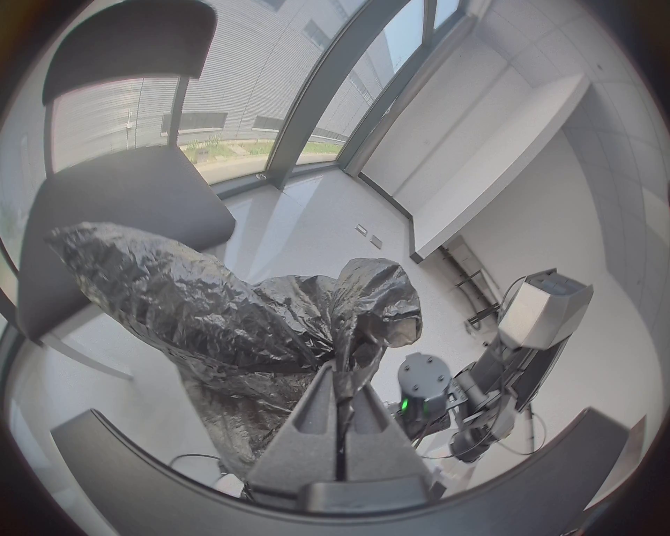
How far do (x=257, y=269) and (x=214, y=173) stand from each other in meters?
0.570

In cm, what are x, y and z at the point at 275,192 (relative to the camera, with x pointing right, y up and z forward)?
(-41.6, 53.7, 116.5)

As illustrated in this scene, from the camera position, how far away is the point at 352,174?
7.362 ft

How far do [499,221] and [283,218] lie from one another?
105.25 inches

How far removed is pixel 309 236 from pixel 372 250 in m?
0.544

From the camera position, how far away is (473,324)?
176.8cm

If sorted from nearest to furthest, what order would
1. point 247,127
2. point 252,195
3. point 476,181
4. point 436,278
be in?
point 247,127 < point 252,195 < point 476,181 < point 436,278

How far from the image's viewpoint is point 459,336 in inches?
54.63

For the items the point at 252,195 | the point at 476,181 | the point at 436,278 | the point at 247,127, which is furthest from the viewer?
the point at 436,278

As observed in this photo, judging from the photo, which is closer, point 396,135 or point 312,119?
point 312,119

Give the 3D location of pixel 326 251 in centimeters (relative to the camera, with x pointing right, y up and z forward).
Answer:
(-5.5, 10.8, 108.4)

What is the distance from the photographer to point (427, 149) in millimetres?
1951

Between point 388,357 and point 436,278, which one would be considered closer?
point 388,357

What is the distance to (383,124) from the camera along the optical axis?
1.771 metres

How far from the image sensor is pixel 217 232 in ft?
0.835

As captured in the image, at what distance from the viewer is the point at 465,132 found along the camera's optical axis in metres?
1.615

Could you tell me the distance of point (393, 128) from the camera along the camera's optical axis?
6.317 ft

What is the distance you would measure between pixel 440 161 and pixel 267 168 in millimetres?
2192

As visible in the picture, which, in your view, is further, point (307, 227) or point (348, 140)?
point (348, 140)

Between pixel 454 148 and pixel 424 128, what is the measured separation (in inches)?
18.48

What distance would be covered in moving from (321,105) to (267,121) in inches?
12.29

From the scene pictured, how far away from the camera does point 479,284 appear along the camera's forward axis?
2.404m

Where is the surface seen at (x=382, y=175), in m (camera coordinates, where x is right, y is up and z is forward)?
(0.680, 1.360, 2.362)
